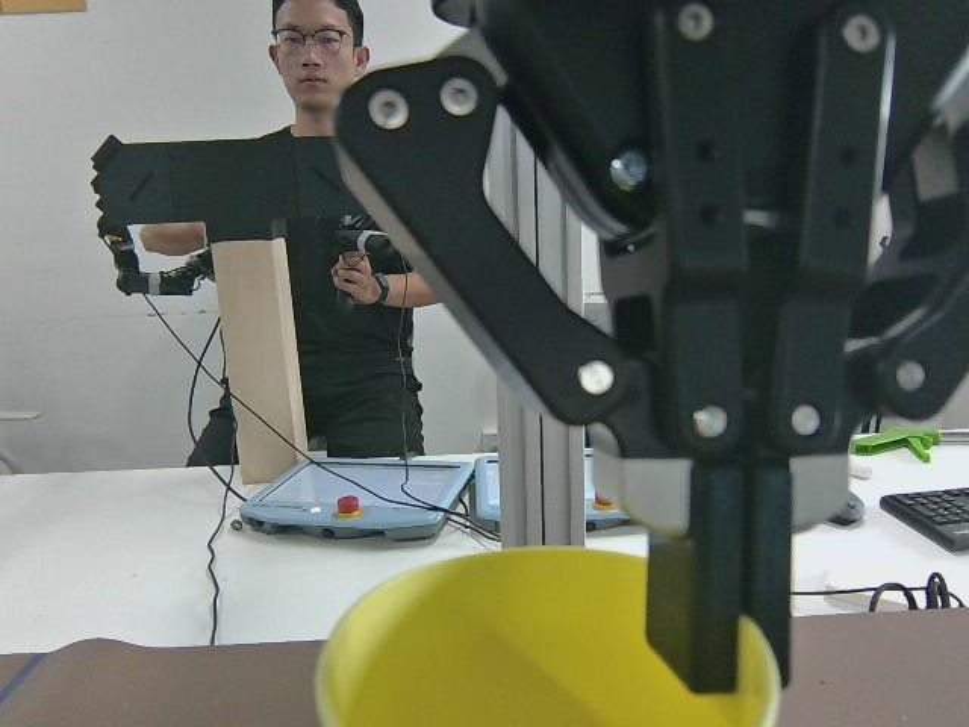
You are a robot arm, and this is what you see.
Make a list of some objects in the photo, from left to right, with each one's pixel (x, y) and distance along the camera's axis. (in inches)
wooden board: [253, 288], 43.6 in
blue tablet device: [326, 497], 40.5 in
black computer mouse: [853, 509], 36.8 in
green plastic clamp: [916, 441], 46.6 in

